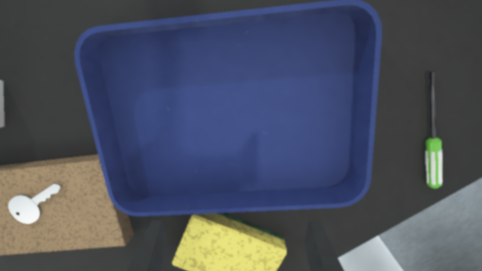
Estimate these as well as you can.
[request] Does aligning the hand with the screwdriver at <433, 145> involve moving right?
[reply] yes
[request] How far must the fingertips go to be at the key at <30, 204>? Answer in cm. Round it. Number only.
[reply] 22
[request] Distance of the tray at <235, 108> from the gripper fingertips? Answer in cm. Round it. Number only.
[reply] 13
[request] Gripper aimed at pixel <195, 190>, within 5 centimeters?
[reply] no
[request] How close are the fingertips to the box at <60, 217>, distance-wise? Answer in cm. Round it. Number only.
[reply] 21
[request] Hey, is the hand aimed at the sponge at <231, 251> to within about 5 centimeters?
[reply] no
